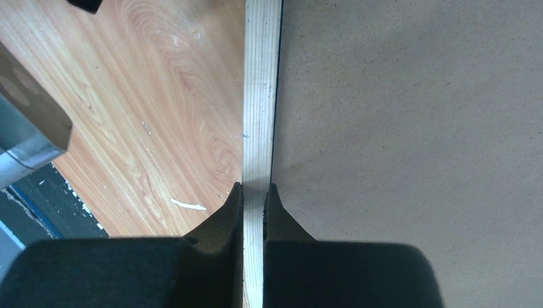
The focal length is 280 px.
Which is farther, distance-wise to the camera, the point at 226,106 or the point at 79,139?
the point at 79,139

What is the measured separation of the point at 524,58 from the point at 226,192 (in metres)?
0.22

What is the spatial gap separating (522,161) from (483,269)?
0.304ft

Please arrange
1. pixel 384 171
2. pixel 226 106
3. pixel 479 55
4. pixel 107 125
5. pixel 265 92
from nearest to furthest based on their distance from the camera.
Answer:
pixel 265 92 < pixel 479 55 < pixel 384 171 < pixel 226 106 < pixel 107 125

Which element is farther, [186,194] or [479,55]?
[186,194]

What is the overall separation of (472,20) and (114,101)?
24.9 centimetres

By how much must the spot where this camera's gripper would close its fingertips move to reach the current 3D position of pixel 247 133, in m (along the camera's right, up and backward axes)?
(-0.004, 0.028, 0.021)

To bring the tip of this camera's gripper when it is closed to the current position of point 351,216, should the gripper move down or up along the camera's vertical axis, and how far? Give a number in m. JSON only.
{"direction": "down", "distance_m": 0.027}

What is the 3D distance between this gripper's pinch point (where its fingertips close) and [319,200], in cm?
6.6

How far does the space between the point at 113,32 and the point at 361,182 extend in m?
0.21

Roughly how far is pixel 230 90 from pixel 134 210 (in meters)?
0.16

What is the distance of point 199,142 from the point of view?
224 millimetres

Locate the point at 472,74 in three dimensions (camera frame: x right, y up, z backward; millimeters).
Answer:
(116, 45, -155)

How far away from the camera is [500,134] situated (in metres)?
0.17

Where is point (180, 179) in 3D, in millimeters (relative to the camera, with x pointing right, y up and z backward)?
(-78, -24, -243)

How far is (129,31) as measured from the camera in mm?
199

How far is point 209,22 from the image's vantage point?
0.19m

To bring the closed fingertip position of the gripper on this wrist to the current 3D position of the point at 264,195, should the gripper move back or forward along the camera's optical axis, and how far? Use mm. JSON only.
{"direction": "back", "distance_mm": 29}

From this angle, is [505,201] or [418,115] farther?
[505,201]

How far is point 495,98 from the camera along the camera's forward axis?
16.0cm

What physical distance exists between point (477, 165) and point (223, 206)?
17.1 cm

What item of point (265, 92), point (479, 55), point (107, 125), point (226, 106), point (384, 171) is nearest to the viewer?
point (265, 92)

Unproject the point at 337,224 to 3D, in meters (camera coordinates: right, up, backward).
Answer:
(0.051, -0.053, -0.204)

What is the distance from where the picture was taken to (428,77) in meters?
0.16

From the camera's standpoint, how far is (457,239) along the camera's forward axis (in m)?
0.20

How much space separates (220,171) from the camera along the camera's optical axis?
231mm

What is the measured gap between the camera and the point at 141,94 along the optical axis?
21.7 centimetres
